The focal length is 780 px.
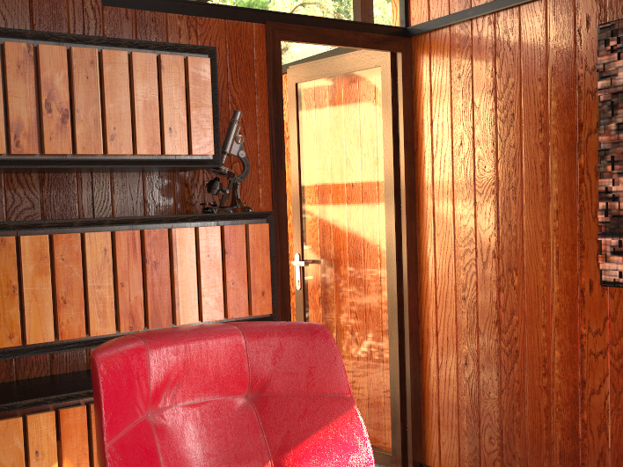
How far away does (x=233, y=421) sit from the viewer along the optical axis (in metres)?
1.71

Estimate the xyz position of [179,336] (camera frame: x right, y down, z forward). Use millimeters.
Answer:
(-283, 222, 1663)

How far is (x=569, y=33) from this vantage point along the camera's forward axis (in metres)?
2.80

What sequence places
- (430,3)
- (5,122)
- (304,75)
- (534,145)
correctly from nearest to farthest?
(5,122) → (534,145) → (430,3) → (304,75)

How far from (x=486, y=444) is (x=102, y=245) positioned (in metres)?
1.80

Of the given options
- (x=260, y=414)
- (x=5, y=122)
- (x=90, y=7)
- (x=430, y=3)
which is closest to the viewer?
(x=260, y=414)

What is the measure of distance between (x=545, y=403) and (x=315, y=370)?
155 cm

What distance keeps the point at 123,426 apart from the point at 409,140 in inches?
89.2

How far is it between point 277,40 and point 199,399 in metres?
1.75

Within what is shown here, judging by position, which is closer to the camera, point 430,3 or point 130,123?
point 130,123

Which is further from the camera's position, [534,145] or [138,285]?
[534,145]

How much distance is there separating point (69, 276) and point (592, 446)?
6.22 ft

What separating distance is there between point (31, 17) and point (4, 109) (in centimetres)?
48

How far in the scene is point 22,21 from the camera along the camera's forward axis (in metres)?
2.48

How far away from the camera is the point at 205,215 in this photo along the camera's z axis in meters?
2.53

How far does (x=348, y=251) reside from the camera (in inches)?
146

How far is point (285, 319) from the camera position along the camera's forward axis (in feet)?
10.1

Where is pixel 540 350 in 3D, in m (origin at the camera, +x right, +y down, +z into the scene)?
(0.86, 0.44, 2.95)

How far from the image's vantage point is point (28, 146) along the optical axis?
7.16 feet

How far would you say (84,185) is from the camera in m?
2.60

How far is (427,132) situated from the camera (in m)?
3.39

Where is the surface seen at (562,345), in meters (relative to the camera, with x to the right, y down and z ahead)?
(0.91, 0.41, 2.87)

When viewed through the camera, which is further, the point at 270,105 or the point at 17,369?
the point at 270,105
